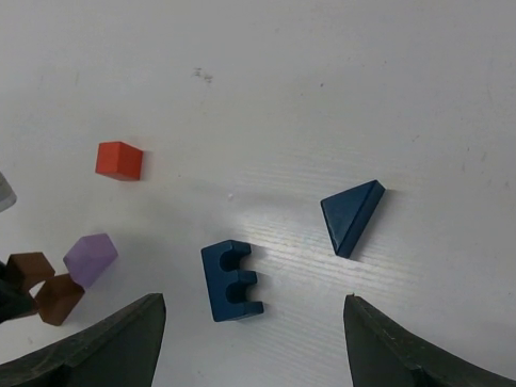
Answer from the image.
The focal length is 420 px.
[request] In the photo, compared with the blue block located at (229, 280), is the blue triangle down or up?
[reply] up
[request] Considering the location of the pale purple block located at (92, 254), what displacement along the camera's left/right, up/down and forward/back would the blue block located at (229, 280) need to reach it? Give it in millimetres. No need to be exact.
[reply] left 138, up 19, forward 80
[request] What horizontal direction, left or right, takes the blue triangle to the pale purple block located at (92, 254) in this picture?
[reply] left
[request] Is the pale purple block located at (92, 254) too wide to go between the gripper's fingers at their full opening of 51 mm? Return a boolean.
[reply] false
